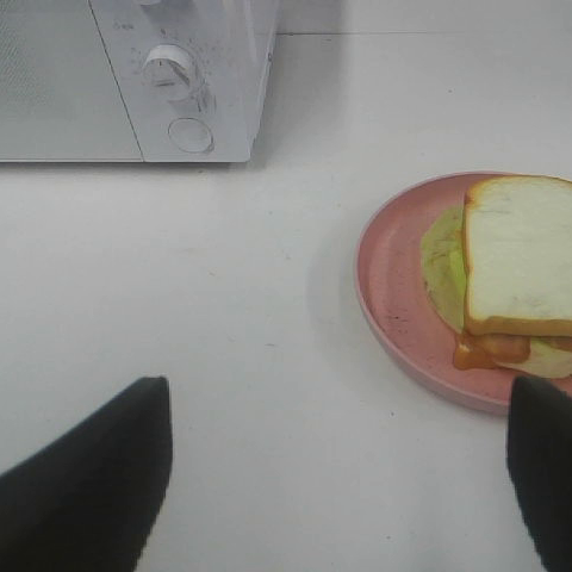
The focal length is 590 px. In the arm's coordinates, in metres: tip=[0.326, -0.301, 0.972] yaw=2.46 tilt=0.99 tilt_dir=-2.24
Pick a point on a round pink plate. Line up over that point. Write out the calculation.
Round pink plate: pixel (384, 293)
Spot straight below the gripper: below the picture
Offset right in the picture ≈ 0.035 m
Offset up in the picture ≈ 0.192 m
Picture right, in the arm's axes = (cos(yaw), sin(yaw)) = (cos(2.46), sin(2.46)) = (-0.777, 0.630)
Picture up, in the arm's axes = (-sin(yaw), cos(yaw)) = (-0.630, -0.777)
Move = offset right · picture right + offset up · picture up = 0.035 · (-0.777, 0.630) + 0.192 · (-0.630, -0.777) = (-0.148, -0.127) m
Target = tip + move = (0.326, -0.301) + (-0.148, -0.127) = (0.178, -0.428) m
Distance to move = √((-0.148)² + (-0.127)²) = 0.195 m
Already lined up (within 0.02 m)? 0.195 ≥ 0.02, so no
